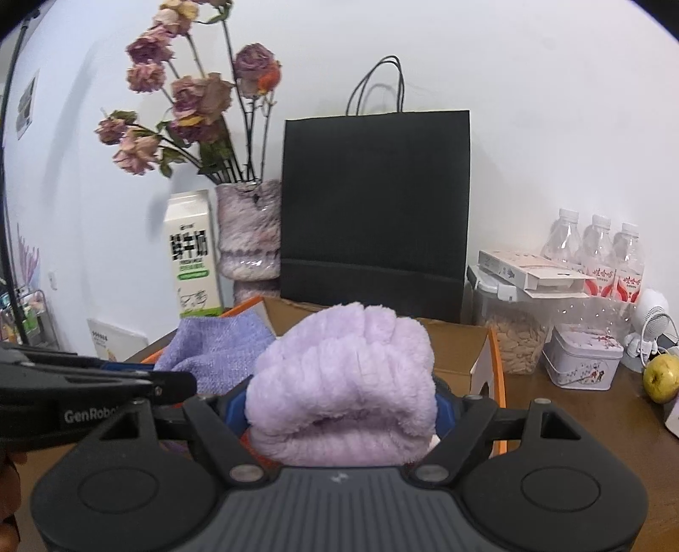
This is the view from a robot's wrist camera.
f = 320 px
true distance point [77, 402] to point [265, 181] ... 399 mm
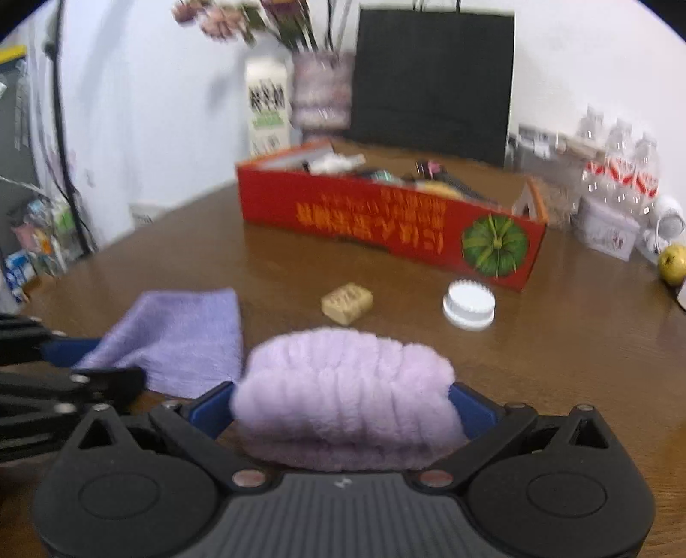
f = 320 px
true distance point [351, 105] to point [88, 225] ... 1584 mm
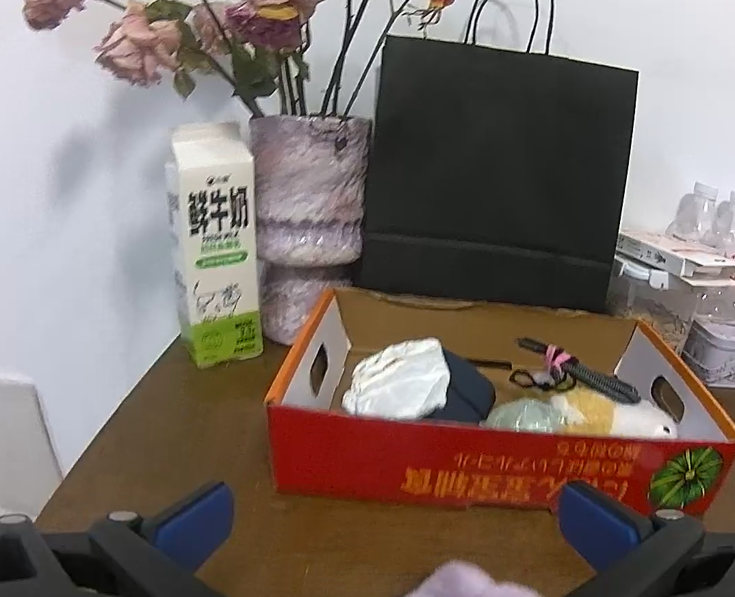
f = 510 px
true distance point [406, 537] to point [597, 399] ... 174 mm
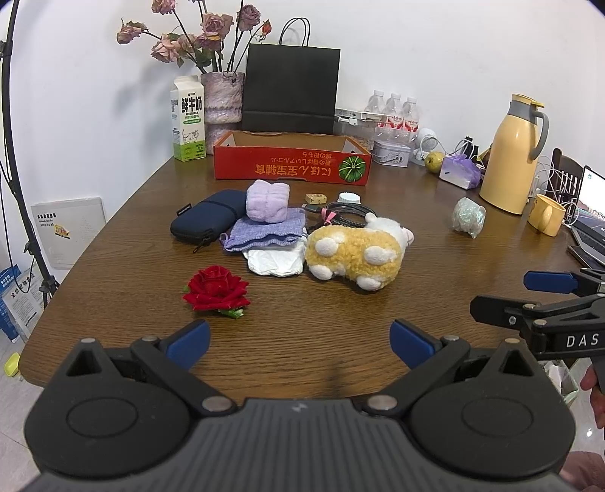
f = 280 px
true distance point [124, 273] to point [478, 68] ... 1211 mm
